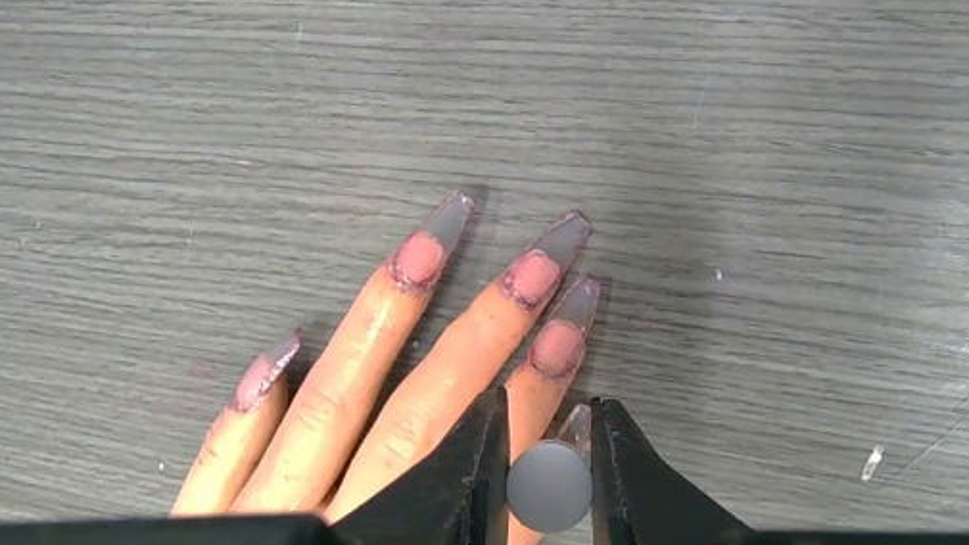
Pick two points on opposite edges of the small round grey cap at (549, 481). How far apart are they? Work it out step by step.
Actual size ~ 1.5 cm
Endpoints: (549, 440), (549, 532)
Apparent size = 532 - 440 = 92 px
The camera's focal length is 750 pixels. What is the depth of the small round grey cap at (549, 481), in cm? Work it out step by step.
Depth = focal length * actual size / apparent size = 750 * 1.5 / 92 = 12.2 cm
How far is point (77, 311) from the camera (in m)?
0.211
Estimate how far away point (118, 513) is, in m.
0.225
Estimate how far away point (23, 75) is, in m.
0.197
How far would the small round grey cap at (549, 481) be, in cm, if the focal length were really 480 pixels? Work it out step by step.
Depth = focal length * actual size / apparent size = 480 * 1.5 / 92 = 7.8 cm
